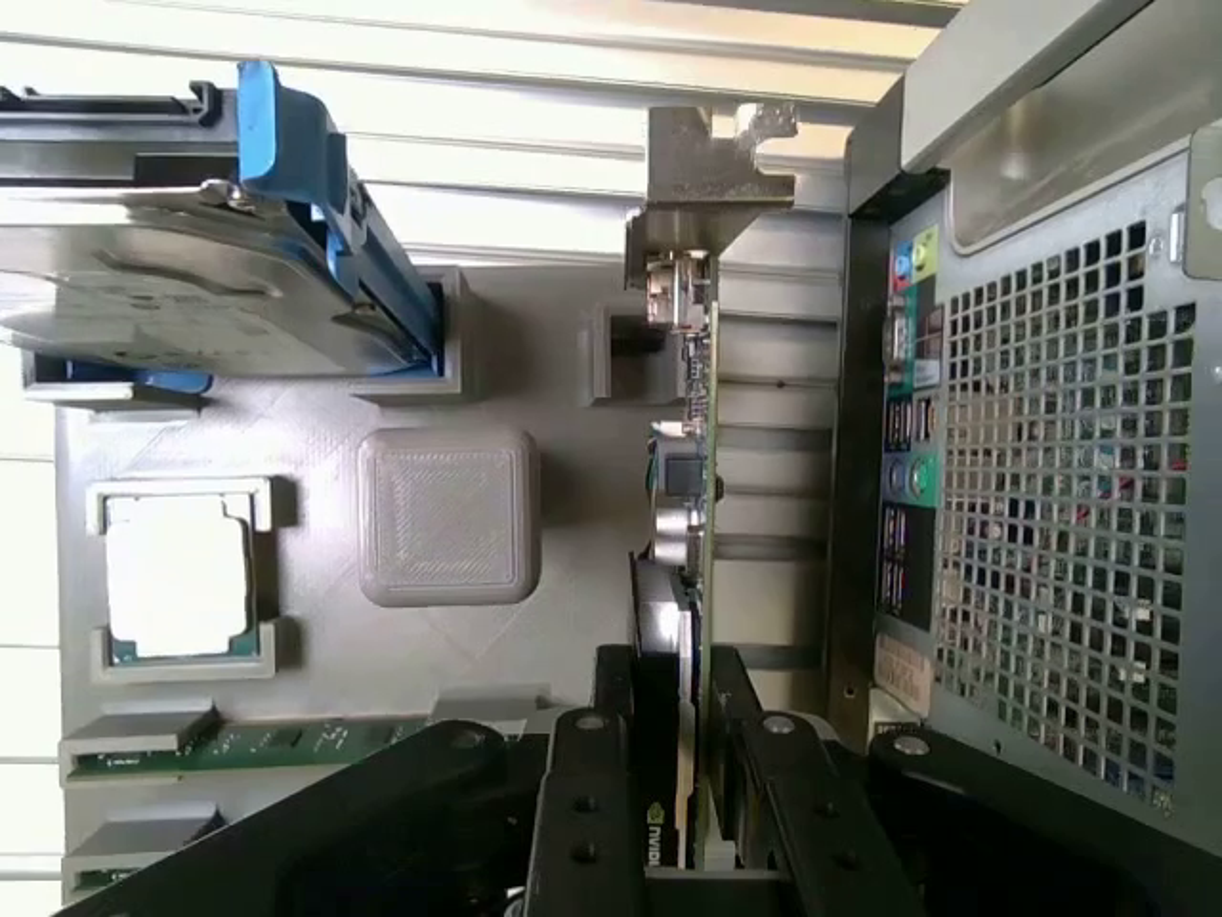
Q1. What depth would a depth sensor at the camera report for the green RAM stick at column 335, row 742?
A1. Maybe 24.5 centimeters.

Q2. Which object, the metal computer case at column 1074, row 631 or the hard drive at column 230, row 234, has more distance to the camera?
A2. It would be the metal computer case.

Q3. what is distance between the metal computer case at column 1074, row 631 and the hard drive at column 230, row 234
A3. Best guess: 17.7 centimeters.

